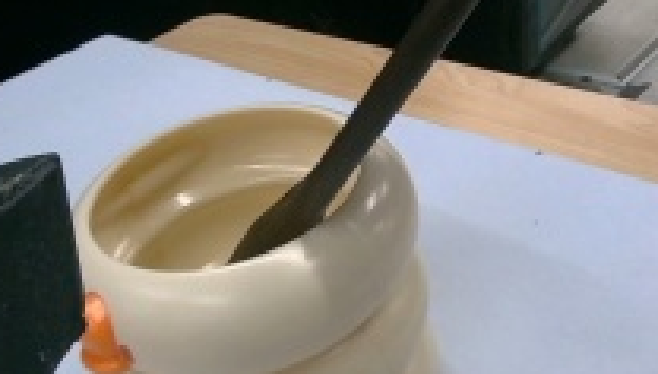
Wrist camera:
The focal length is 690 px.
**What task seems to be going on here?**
A dark utensil seems to be being put into or taken out of a container.

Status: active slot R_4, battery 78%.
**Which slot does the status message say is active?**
The active slot is R_4.

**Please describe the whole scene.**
A cream-coloured round container with a thick rim stands on a pale bluish-white surface, with a long dark utensil leaning in it. A dark block-like part and a small orange piece are at the left edge. Behind them are a strip of light wood and a dark background.

**I want to know how far the cup @ [257, 299] is from the camera. Answer in millimetres.**
162

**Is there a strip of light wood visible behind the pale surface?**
Yes, a strip of light wood runs along the far side of the pale surface.

**Measure the straight-line distance from point [52, 293] to the cup @ [257, 299]. Answer in millimetres.**
81

**For my depth test, please say which of point [640, 366] and point [52, 293] is the farther object.**
point [640, 366]

